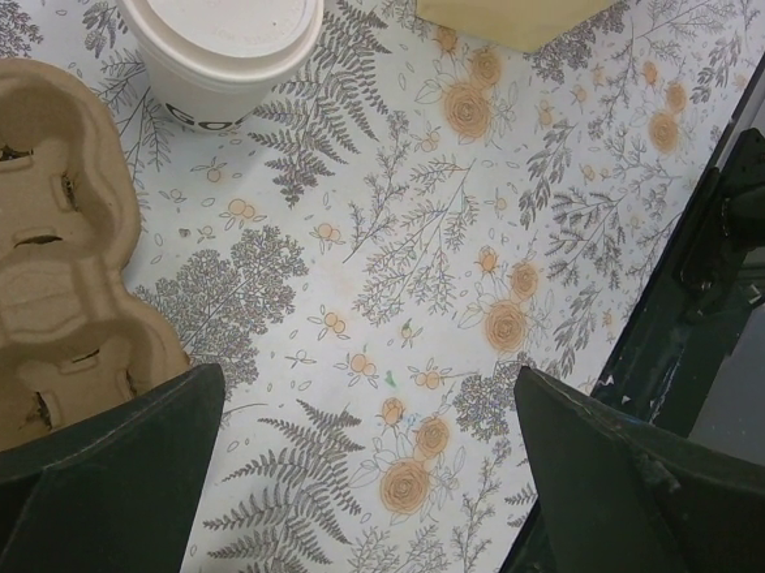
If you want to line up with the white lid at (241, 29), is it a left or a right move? From the hand's current position, the white lid at (241, 29) is to the left.
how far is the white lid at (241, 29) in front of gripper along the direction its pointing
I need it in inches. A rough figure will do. Measured along the approach axis, the fingertips are short of the white lid at (241, 29) by 6 in.
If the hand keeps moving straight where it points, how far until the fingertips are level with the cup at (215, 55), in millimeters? Only counting the approach direction, the cup at (215, 55) is forward of the fingertip plane by 137 mm.
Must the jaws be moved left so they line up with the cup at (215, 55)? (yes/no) yes
